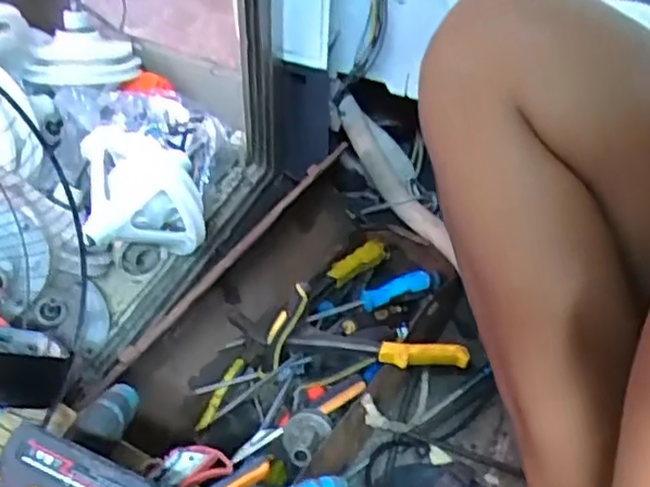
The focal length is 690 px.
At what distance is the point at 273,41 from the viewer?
76.4 cm

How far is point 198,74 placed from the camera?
0.848 meters

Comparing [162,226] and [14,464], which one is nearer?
[14,464]

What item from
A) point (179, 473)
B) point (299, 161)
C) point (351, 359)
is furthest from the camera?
point (299, 161)

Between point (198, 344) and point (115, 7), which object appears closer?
point (198, 344)

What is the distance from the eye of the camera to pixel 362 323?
2.841 feet

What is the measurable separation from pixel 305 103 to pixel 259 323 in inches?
11.19

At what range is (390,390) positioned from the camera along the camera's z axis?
835mm

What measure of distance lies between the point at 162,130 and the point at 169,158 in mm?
79

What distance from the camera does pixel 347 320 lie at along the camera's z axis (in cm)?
87.7

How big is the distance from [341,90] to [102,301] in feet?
1.280

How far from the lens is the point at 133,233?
2.458 feet

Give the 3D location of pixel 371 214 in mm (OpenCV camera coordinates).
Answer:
(63, -40, 941)

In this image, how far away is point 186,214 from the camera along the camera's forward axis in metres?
0.736

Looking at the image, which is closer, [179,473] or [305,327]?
[179,473]

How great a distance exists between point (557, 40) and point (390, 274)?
1.703 feet

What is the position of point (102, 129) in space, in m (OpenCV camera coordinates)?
(-0.230, -0.118, 0.710)

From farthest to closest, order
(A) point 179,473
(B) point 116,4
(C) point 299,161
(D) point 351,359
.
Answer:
(B) point 116,4 → (C) point 299,161 → (D) point 351,359 → (A) point 179,473

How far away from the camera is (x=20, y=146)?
73.2cm

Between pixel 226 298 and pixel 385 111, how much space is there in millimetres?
348

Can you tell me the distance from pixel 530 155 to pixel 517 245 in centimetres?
5.4

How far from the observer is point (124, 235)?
748 mm

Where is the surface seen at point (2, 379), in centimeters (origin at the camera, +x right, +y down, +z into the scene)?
(-21.4, 9.1, 45.6)
